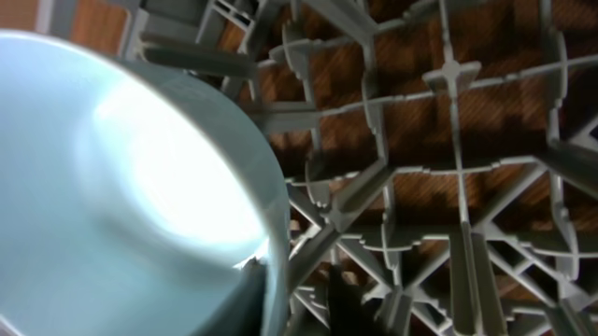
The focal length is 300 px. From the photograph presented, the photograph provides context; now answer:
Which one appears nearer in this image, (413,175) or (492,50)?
(492,50)

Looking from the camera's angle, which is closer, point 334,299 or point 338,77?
point 334,299

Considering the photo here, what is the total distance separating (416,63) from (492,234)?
0.09 metres

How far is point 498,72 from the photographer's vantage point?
135 millimetres

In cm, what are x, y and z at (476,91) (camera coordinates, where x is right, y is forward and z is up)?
(8.4, 14.0, 3.5)

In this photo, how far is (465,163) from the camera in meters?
0.15

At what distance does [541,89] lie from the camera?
0.424ft

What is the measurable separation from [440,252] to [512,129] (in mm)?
71

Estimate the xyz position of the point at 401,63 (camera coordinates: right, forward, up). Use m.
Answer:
(0.053, 0.153, 0.053)

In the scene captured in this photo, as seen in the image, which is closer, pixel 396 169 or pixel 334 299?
pixel 334 299

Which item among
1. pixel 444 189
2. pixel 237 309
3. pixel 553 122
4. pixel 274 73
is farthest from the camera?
pixel 274 73

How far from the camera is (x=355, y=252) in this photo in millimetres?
179

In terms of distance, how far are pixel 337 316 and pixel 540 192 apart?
4.92 inches

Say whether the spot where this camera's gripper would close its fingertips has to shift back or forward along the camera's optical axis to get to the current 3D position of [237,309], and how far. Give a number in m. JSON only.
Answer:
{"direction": "back", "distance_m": 0.031}

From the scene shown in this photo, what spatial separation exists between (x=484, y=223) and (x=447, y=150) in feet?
0.13

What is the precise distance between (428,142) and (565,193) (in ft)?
0.20

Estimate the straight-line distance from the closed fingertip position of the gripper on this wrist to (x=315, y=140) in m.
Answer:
0.10

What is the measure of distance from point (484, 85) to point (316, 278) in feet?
0.49

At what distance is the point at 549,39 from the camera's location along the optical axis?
0.406ft

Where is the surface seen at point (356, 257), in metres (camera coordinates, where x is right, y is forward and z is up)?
(0.035, 0.178, -0.053)

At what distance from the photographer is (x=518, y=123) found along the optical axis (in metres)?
0.14

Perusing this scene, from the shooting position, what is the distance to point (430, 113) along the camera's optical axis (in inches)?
5.96

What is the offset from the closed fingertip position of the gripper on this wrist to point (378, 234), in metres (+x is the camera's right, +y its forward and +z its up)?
(0.047, 0.076, -0.004)

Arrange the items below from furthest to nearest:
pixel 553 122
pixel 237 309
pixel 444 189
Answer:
pixel 444 189
pixel 553 122
pixel 237 309

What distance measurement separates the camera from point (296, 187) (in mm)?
191

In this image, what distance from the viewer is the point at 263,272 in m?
0.08

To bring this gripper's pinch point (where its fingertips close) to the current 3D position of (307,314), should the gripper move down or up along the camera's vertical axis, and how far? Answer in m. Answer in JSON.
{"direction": "down", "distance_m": 0.067}
